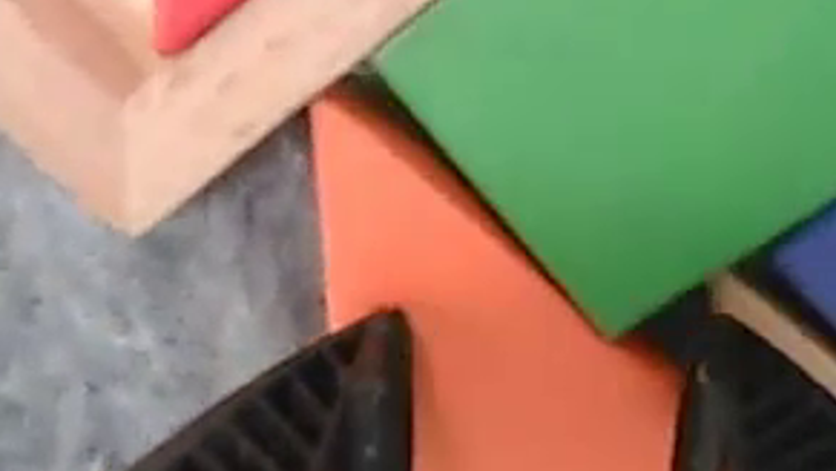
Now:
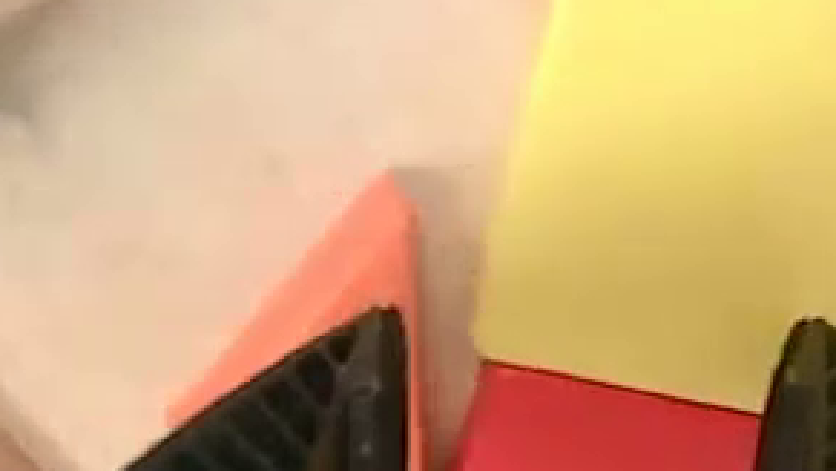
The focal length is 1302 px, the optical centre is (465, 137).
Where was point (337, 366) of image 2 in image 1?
on the gripper
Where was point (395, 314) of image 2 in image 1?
on the gripper
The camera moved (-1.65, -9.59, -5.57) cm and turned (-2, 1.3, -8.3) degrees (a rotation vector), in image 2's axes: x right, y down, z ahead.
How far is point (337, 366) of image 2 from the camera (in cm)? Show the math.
Same point in image 1: it moves with the camera, so can't triangulate
Estimated depth: about 11.4 cm
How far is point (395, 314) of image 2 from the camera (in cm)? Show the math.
Same point in image 1: it moves with the camera, so can't triangulate
Estimated depth: about 12.1 cm
